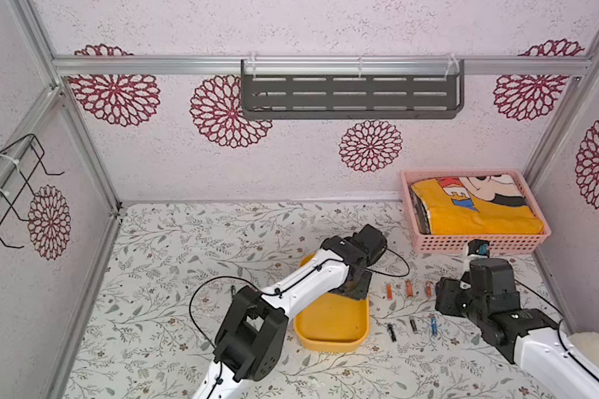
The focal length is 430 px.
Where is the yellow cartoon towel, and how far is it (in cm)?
(477, 204), 113.2 cm
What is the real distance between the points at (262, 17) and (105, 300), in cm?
73.9
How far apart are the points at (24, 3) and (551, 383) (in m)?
1.112
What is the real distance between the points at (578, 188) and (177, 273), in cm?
100.8
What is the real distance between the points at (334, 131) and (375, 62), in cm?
21.7
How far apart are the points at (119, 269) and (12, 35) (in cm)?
55.2
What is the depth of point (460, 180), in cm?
119.0
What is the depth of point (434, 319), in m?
1.002
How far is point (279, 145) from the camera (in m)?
1.149
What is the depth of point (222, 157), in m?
1.164
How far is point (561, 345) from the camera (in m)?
0.562
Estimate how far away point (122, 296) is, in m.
1.045
